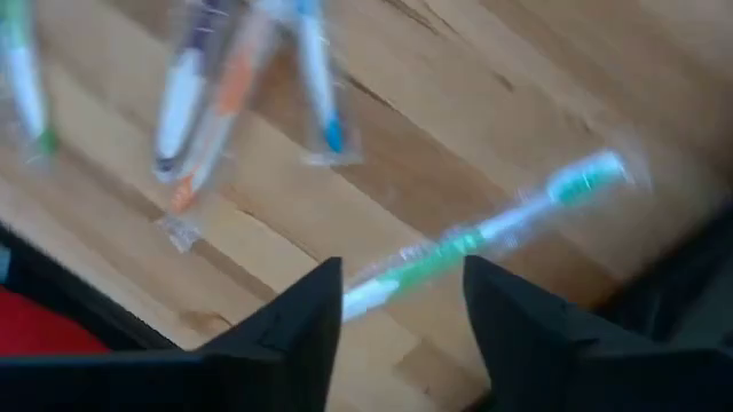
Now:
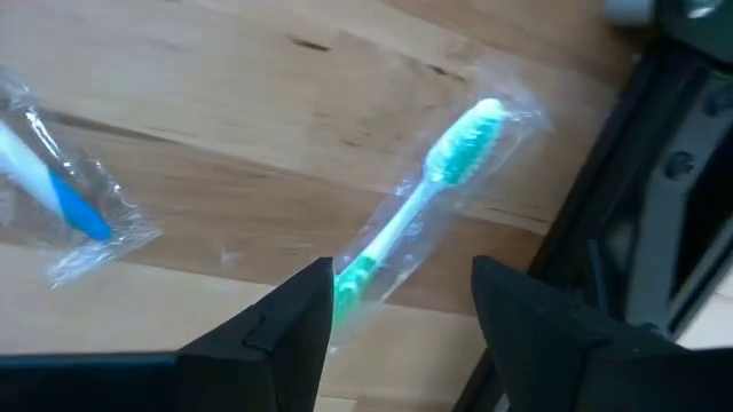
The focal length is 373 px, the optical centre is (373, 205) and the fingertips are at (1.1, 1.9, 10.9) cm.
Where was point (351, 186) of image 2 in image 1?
[489, 180]
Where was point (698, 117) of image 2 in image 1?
out of view
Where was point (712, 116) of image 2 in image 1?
out of view
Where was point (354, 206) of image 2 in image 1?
[485, 194]
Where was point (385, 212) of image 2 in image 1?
[505, 206]
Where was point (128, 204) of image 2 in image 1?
[356, 137]
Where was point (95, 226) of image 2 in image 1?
[336, 142]
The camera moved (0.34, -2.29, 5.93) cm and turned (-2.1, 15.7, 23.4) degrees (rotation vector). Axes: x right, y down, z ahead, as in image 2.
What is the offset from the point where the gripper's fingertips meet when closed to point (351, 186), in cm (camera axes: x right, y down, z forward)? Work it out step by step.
Same point in image 1: (489, 180)
Lens distortion: small
With the camera's turn undone = (489, 180) rotated by (2.1, -15.7, -23.4) degrees = (365, 145)
Shift in y = 145 - 186 = -41 px
Pixels from centre = 145 - 205 = -60 px
Depth = (focal length * move down - pixels from centre * move ahead) / shift = (373 * (-2.29) - (-60) * 5.93) / (-41) = (-854.17 - (-355.8)) / (-41) = -498.37 / (-41) = 12.2 cm
Right of the camera = (x - centre x) * depth / focal length = (351 - 373) * 12.2 / 373 = -0.7 cm
Down from the camera = (y - centre y) * depth / focal length = (186 - 205) * 12.2 / 373 = -0.6 cm
From the fingertips = (right, down, depth) - fingertips = (-0.7, -0.6, 12.2) - (1.1, 1.9, 10.9) = (-1.8, -2.5, 1.3) cm
Between the fingers? no
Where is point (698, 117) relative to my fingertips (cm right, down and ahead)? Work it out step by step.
Same point in image 1: out of view, so can't triangulate
Estimated depth ~ 10.7 cm
Right of the camera = (x - centre x) * depth / focal length = (698 - 373) * 10.7 / 373 = 9.3 cm
Down from the camera = (y - centre y) * depth / focal length = (117 - 205) * 10.7 / 373 = -2.5 cm
From the fingertips = (right, down, depth) - fingertips = (9.3, -2.5, 10.7) - (1.1, 1.9, 10.9) = (8.2, -4.4, -0.2) cm
Between the fingers? no
